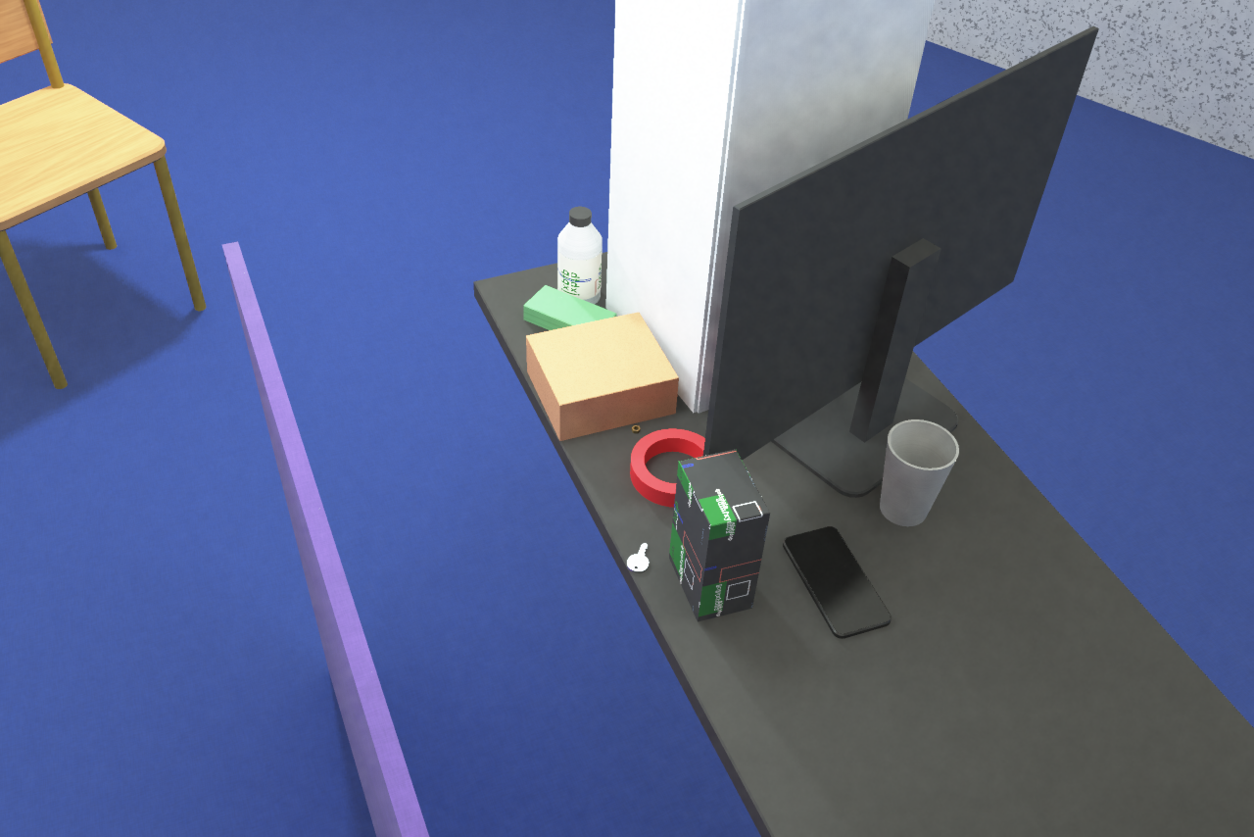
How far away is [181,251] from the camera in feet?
8.986

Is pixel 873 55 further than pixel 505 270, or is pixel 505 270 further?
pixel 505 270

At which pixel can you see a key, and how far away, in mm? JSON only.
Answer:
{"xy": [639, 561], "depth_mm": 1300}

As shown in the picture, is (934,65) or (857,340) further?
(934,65)

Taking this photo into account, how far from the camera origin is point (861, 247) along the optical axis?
1.208 metres

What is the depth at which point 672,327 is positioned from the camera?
1454 millimetres

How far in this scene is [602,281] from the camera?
1.667 meters

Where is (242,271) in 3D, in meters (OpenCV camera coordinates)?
(-0.475, -0.181, 1.431)

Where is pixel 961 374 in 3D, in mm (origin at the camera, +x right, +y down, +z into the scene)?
(810, -106, 2803)

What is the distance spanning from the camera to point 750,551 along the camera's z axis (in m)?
1.187

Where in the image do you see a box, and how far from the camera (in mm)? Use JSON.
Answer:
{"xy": [717, 534], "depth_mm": 1149}

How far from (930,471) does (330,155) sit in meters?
2.575

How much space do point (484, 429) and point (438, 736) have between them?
77.2cm

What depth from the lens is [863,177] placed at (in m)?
1.131

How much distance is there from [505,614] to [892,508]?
1091 mm

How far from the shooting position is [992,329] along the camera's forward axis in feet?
9.617

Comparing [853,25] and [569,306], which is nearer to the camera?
[853,25]

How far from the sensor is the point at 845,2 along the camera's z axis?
3.813 feet

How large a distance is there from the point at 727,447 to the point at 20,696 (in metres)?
1.529
